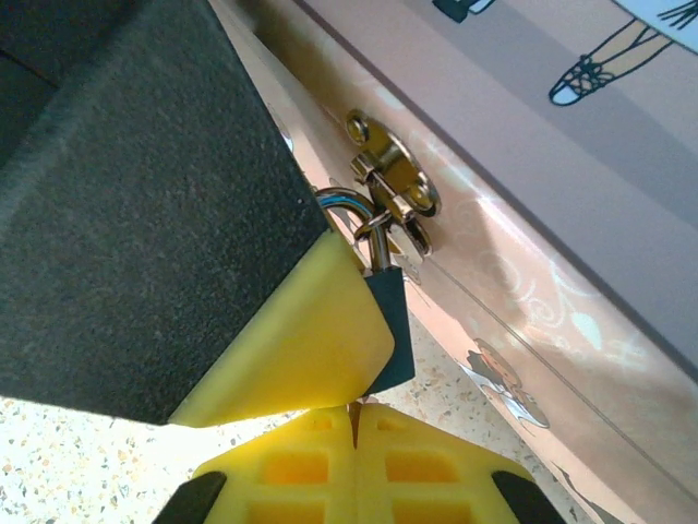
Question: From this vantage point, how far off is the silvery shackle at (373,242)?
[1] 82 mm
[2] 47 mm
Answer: [1] 82 mm

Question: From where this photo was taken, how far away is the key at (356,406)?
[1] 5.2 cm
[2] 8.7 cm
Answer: [2] 8.7 cm

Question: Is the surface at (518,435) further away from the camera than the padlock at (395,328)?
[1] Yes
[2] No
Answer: [1] Yes

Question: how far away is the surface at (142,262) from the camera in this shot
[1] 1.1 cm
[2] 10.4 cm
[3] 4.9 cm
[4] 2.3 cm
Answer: [3] 4.9 cm

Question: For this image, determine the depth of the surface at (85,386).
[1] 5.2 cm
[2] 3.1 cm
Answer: [1] 5.2 cm

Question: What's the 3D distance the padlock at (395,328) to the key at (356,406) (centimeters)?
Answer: 1.9 cm

